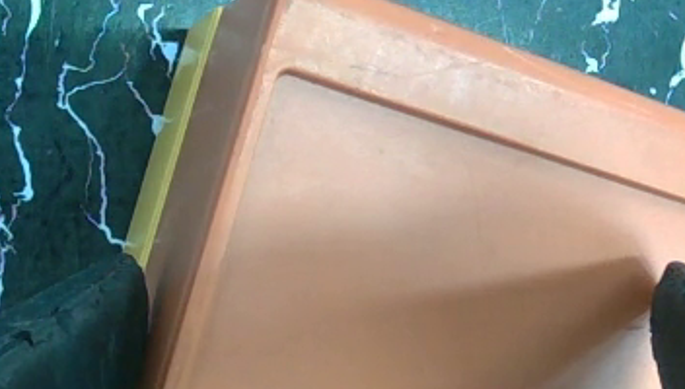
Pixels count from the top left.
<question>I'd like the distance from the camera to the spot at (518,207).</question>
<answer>Maybe 13.6 cm.</answer>
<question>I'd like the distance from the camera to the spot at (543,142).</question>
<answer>Maybe 13.2 cm.</answer>
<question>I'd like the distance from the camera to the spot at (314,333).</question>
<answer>Maybe 13.1 cm.</answer>
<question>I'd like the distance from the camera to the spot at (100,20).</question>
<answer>Maybe 25.4 cm.</answer>
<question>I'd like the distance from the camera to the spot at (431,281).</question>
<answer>Maybe 13.5 cm.</answer>
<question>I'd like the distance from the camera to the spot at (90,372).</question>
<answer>Maybe 12.4 cm.</answer>
